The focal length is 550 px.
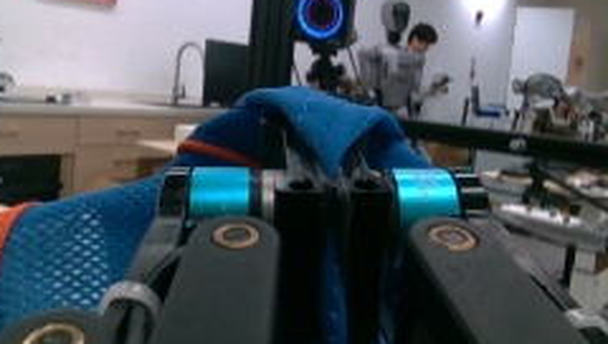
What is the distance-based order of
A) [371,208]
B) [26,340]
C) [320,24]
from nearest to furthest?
[26,340] < [371,208] < [320,24]

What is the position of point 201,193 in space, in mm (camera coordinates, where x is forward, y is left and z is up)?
(90, 17, -3)

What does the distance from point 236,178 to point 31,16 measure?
3.210 metres

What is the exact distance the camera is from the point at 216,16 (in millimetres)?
3763

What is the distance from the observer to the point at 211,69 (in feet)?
9.316

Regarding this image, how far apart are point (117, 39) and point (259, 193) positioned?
3.435 metres

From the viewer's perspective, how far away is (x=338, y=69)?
1.123 m

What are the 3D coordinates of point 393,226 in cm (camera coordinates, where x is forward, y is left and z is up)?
(9.1, -1.4, -0.9)

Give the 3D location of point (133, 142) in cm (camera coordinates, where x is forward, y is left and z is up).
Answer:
(280.3, 89.5, 15.2)

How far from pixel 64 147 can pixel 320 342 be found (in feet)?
8.838

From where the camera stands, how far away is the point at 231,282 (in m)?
0.065

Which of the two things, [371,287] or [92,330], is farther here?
[371,287]

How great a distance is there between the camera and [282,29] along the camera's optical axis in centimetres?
122.0

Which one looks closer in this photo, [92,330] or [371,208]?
[92,330]

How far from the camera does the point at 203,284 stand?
6.5 cm

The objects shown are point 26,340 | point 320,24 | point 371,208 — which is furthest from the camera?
point 320,24

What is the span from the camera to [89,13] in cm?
306.4

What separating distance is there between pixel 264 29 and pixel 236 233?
1.187 meters

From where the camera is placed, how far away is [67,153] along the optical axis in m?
2.544

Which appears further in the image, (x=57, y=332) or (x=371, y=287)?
(x=371, y=287)

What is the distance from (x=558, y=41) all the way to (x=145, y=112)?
5.291 meters

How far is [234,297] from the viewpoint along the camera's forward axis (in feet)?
0.206

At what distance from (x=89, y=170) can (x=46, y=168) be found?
0.682 feet
